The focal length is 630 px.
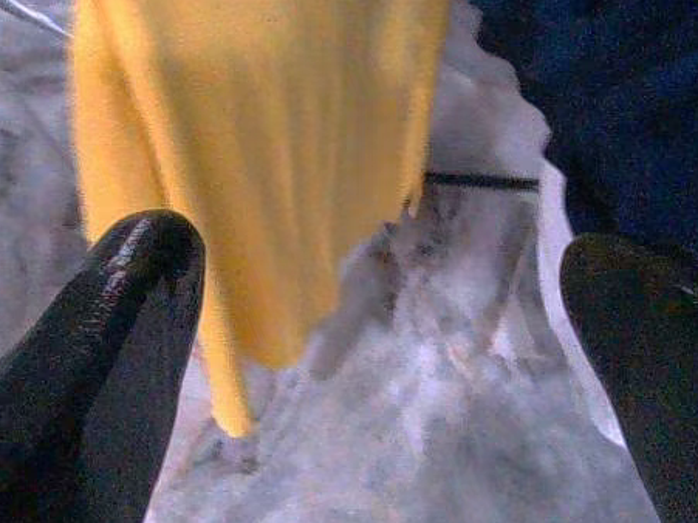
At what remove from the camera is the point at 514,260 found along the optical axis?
953 mm

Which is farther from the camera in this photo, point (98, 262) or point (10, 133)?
point (10, 133)

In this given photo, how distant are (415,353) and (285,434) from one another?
20.2 centimetres

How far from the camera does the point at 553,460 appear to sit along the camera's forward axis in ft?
2.56

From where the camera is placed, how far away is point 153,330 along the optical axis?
0.08 meters

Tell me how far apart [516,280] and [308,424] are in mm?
370

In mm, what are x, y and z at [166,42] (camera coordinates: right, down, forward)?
(-97, -116, 324)

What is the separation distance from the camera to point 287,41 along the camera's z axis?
0.39 metres

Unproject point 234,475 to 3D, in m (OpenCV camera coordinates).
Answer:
(-0.136, 0.254, 0.766)

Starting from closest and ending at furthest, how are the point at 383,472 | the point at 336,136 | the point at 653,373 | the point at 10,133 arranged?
the point at 653,373 → the point at 336,136 → the point at 383,472 → the point at 10,133

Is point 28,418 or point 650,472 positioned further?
point 650,472

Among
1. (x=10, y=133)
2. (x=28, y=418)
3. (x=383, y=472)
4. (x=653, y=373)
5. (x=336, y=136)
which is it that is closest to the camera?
(x=28, y=418)

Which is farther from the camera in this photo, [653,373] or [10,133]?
[10,133]

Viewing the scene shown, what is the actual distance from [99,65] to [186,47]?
46mm

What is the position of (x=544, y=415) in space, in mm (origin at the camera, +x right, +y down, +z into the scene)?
(250, 196, 814)

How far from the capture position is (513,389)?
833 mm

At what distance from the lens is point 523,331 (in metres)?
0.88

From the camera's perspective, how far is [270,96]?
403mm

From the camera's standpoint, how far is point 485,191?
1039 mm

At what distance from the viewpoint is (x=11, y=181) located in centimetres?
100.9

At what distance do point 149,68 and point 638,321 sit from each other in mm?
300

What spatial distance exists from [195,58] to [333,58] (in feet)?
0.42

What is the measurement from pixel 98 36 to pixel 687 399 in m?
0.32
